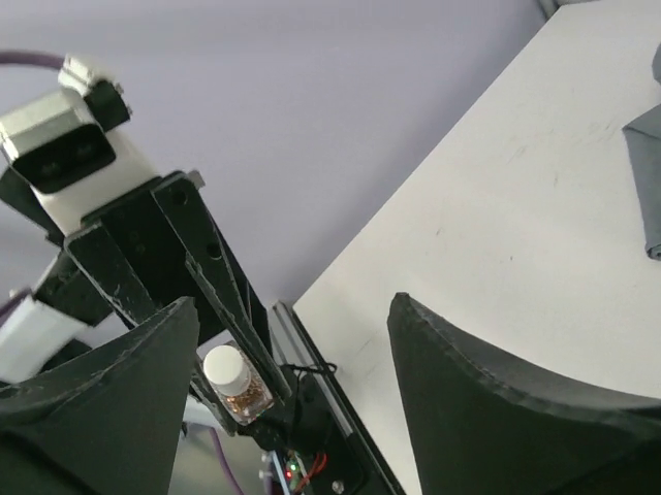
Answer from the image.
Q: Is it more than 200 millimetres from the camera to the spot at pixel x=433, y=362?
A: Nope
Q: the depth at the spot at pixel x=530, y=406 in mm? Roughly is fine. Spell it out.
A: Sixty-three millimetres
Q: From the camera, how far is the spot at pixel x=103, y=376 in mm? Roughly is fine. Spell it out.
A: Seventy-seven millimetres
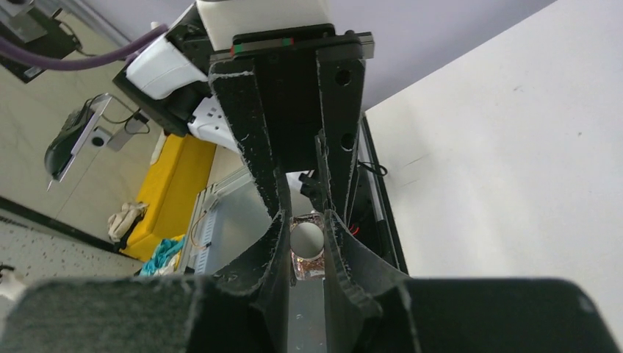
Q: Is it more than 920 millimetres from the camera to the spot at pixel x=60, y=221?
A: Yep
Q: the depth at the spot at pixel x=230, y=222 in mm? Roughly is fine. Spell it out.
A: Eight hundred three millimetres
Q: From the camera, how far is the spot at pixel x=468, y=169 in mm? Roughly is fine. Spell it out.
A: Four hundred eighty-four millimetres
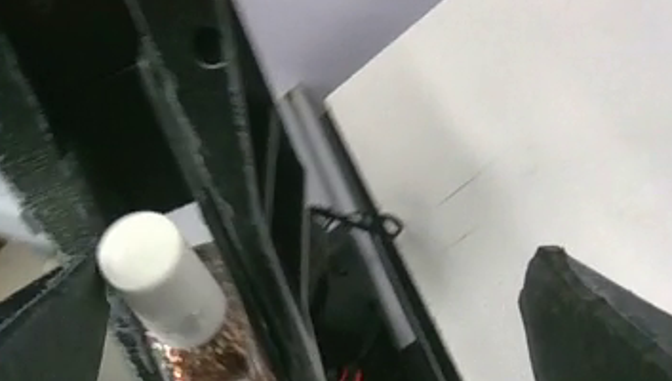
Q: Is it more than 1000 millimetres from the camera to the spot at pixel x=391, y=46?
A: Nope
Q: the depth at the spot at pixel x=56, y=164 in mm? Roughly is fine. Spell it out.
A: One hundred seventy-eight millimetres
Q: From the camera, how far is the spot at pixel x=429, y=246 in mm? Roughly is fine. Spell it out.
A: Five hundred ninety-eight millimetres
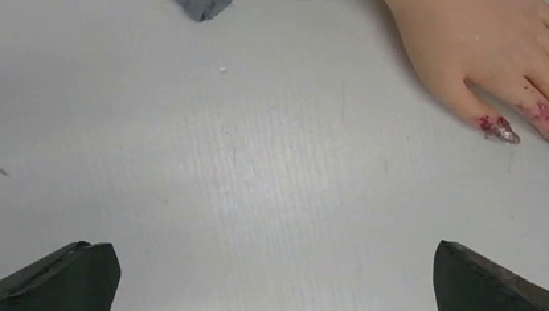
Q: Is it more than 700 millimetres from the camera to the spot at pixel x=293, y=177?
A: Nope
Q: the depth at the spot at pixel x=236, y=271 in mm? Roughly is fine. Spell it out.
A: Three hundred forty-five millimetres
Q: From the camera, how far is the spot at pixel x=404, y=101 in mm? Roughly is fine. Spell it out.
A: Three hundred seventy-six millimetres
